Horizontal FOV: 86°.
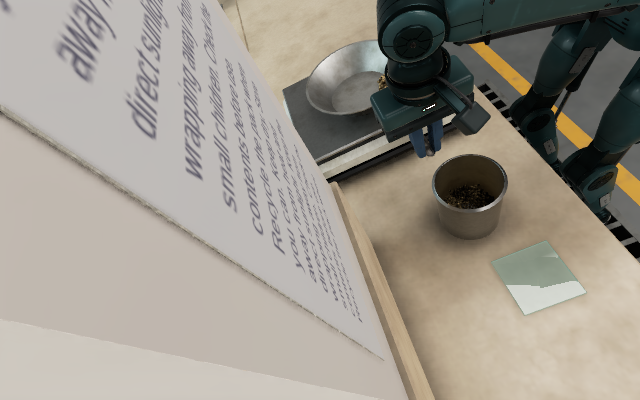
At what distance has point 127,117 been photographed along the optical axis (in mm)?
80

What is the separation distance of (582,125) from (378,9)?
1.72m

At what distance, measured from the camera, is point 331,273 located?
223 millimetres

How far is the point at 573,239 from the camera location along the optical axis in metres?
0.53

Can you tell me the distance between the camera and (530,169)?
607 mm

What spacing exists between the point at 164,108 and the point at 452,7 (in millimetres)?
283

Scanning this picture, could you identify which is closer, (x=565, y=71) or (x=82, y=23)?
(x=82, y=23)

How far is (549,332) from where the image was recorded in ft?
1.57

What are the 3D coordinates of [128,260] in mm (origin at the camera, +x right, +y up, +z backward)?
(-35, -11, -63)

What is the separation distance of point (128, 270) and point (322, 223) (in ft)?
0.70

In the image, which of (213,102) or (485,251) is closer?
(213,102)

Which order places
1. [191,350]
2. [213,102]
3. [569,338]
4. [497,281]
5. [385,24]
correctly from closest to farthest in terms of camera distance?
[191,350]
[213,102]
[385,24]
[569,338]
[497,281]

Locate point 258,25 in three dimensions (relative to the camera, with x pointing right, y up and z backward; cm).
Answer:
(-22.1, 62.8, -123.3)

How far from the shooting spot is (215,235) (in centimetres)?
9.6

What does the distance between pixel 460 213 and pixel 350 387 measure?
15.97 inches

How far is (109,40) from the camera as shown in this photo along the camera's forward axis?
87mm

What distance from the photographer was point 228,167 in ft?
0.42

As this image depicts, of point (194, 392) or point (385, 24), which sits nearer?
point (194, 392)

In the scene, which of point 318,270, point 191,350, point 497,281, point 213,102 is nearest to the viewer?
point 191,350

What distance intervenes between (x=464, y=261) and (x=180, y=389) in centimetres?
55.9

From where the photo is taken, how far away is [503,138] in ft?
2.15

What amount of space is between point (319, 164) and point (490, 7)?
1.430 feet

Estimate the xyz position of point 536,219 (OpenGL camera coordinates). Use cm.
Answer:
(35.4, -3.2, -56.1)
